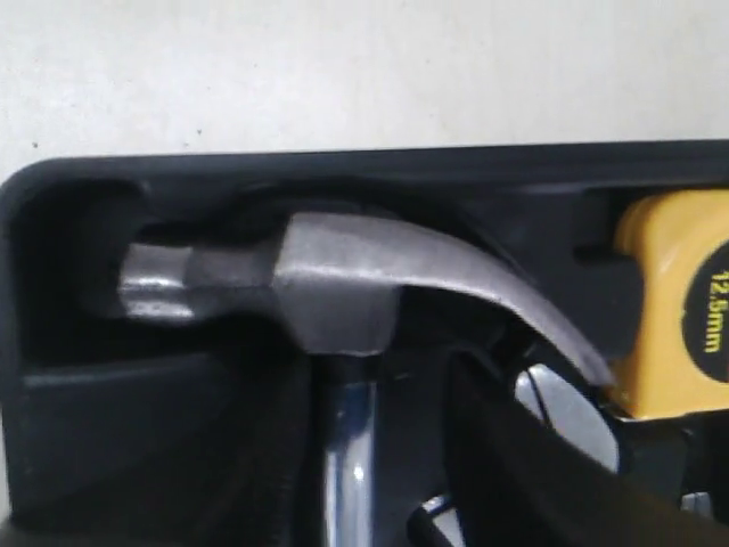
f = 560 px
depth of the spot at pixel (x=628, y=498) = 70 mm
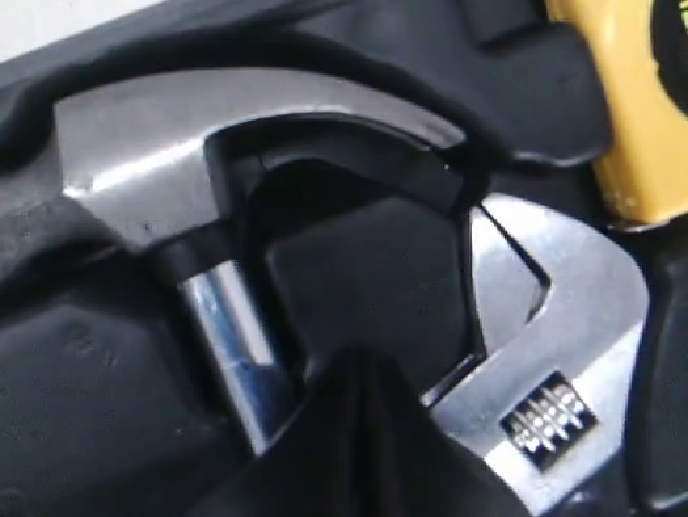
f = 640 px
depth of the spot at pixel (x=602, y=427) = 125 mm
